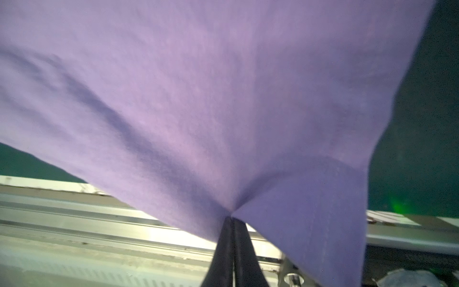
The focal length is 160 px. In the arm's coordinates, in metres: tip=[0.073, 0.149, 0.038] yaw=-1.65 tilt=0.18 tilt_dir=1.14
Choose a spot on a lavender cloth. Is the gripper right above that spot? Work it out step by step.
Lavender cloth: at (110, 96)
Going straight down, the gripper lands at: (233, 199)
Offset right in the image ≈ -0.063 m
Offset up in the image ≈ 0.066 m
Image right, in the arm's axes = (cos(yaw), sin(yaw)) = (cos(-1.65), sin(-1.65)) = (-0.079, -0.997)
Image up, in the arm's axes = (-sin(yaw), cos(yaw)) = (0.997, -0.079)
Move = offset right × image right + offset up × image up = -0.063 × (-0.079, -0.997) + 0.066 × (0.997, -0.079) = (0.071, 0.058) m
Goal = tip + move = (0.073, 0.149) + (0.071, 0.058) = (0.144, 0.207) m
Length of the move = √(0.071² + 0.058²) = 0.092 m
Lined up (within 0.02 m)? 0.092 ≥ 0.02, so no
